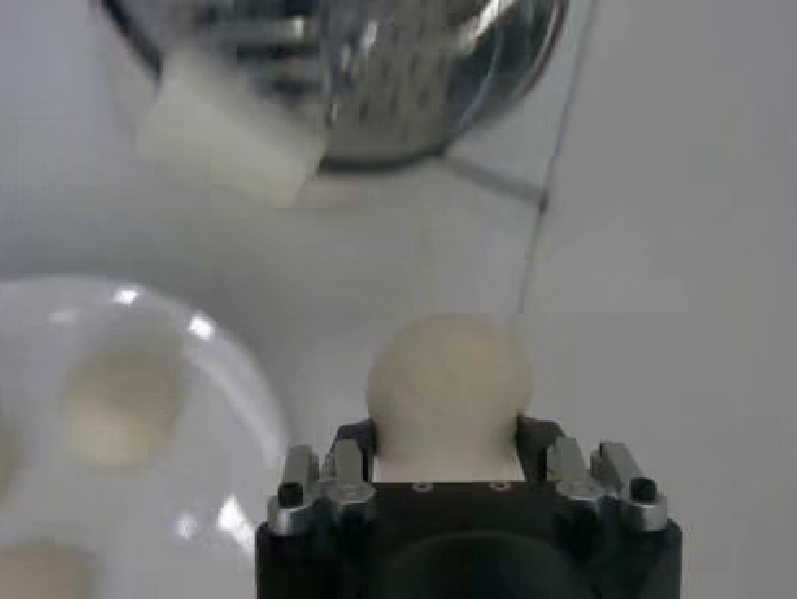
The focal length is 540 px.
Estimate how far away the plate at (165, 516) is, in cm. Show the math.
True size ≈ 20.5 cm
Edge pixels: (93, 279), (93, 554)
Size in pixels = 554 - 279 = 275 px
Distance = focal length × true size / size in pixels = 540 × 20.5 / 275 = 40.3 cm
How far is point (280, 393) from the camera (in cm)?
47.1
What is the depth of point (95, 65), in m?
0.41
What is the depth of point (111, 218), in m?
0.41
